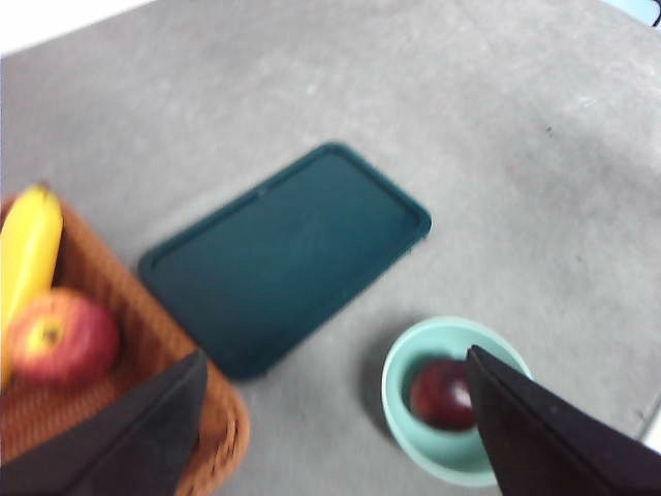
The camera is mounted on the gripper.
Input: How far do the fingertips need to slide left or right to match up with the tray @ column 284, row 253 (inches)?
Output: 2.1 inches left, approximately.
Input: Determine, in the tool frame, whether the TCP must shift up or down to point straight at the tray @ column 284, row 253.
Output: Go down.
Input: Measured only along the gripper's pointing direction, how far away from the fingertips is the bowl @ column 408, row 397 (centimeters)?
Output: Roughly 22.2 centimeters.
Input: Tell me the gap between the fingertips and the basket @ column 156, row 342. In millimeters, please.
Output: That's about 263 millimeters.
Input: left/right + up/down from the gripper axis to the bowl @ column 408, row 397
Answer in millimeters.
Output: Shift 58 millimeters right and 185 millimeters down.
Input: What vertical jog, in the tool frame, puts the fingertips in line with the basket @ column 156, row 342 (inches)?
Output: Move 4.5 inches down.
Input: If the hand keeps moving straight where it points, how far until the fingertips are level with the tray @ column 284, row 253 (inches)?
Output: Estimated 12.8 inches.
